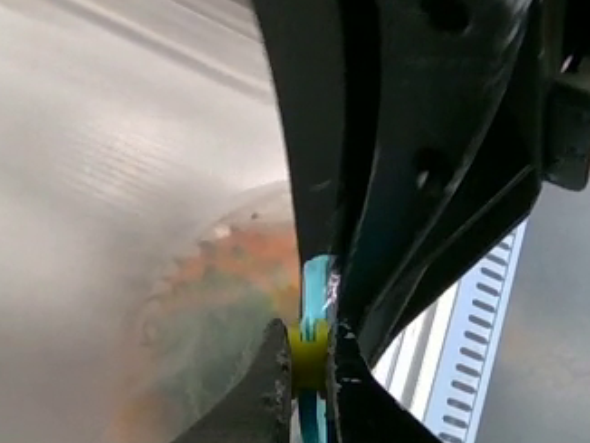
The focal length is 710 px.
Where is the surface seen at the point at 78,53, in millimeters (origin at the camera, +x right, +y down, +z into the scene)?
(-120, -94, 402)

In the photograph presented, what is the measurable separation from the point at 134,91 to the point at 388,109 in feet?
1.001

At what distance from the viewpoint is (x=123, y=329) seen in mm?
378

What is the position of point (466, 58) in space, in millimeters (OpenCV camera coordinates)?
(27, -26, 112)

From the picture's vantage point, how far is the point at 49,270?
371 mm

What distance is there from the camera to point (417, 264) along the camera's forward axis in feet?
0.539

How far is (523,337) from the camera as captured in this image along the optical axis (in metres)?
0.464

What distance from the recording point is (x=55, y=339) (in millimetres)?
365

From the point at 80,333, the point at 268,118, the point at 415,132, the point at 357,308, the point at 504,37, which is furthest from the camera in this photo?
the point at 268,118

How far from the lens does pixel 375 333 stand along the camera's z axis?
0.168m

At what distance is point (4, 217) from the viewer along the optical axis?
370mm

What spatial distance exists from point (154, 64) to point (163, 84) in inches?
0.50

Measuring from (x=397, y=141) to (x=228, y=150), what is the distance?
0.295 metres

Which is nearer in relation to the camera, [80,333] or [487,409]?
[80,333]

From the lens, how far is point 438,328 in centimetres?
44.3

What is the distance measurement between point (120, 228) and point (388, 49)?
0.961 ft

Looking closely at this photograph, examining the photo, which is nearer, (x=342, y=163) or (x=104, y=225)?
(x=342, y=163)

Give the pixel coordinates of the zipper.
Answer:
(310,436)
